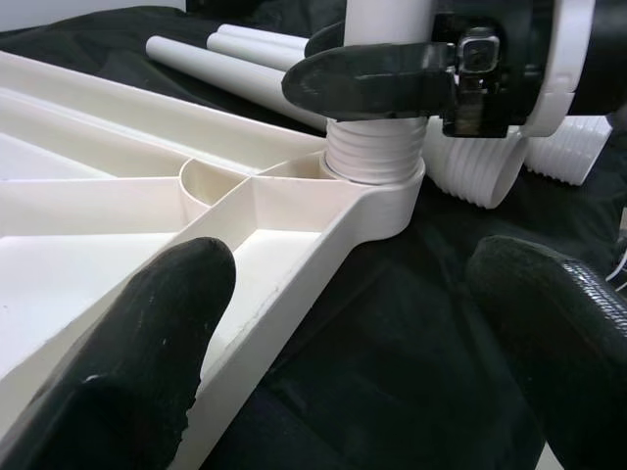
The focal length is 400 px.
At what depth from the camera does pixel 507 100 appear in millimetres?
136

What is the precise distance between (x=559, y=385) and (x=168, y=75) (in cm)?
36.2

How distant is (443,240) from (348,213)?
2.50 inches

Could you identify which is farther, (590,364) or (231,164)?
(231,164)

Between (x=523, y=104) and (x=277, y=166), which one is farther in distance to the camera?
(x=277, y=166)

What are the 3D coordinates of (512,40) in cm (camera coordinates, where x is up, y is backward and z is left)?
(6.2, -12.6, -6.2)

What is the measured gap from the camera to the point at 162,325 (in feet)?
0.215

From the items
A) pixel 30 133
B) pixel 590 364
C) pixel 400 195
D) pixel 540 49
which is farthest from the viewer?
pixel 30 133

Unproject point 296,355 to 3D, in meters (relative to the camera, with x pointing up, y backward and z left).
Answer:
(-0.043, -0.143, 0.008)

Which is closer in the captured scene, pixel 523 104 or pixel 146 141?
pixel 523 104

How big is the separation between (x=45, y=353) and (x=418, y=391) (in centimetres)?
11.1

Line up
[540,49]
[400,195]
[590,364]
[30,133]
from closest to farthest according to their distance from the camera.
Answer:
[590,364] → [540,49] → [400,195] → [30,133]

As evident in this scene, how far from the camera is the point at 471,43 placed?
12.6 centimetres

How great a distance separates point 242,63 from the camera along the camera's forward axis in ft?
0.952

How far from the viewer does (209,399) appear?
101mm

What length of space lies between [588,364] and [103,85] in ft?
0.851

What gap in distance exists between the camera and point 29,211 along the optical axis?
0.172 m

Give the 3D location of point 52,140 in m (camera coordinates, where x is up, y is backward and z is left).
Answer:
(0.057, -0.239, 0.160)

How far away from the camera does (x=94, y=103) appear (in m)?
0.237

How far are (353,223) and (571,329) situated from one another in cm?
11.3

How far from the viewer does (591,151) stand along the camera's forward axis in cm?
22.7

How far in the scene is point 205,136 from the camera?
218mm
